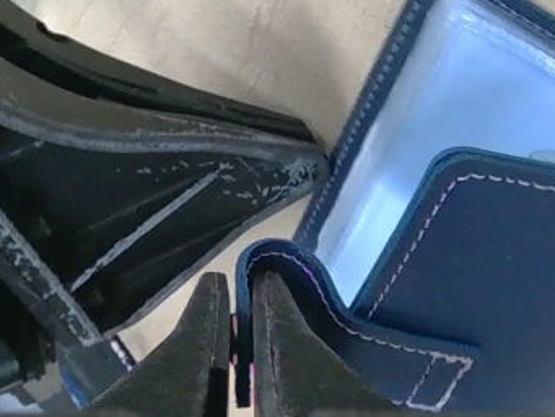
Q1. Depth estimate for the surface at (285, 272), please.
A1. Around 14.0 cm.

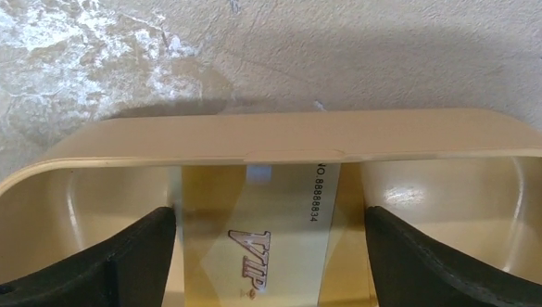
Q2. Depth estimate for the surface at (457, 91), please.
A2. Around 13.7 cm.

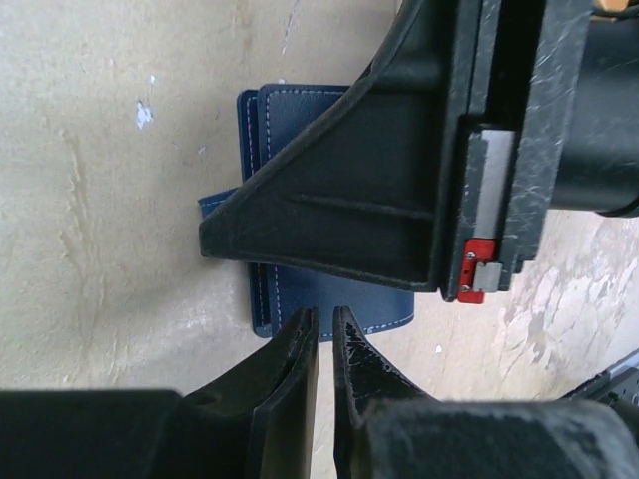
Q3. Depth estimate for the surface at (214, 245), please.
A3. Around 14.8 cm.

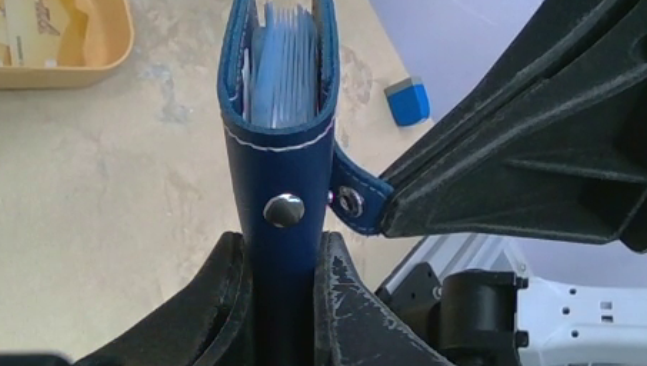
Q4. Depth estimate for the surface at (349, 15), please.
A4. Around 72.5 cm.

